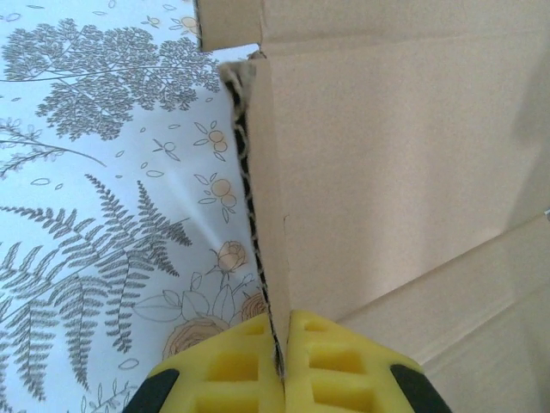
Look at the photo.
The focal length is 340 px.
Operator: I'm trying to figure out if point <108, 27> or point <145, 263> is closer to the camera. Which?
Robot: That's point <145, 263>.
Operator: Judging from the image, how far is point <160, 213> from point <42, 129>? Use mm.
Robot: Roughly 83 millimetres.
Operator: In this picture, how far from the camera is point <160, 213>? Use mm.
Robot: 199 millimetres or so.
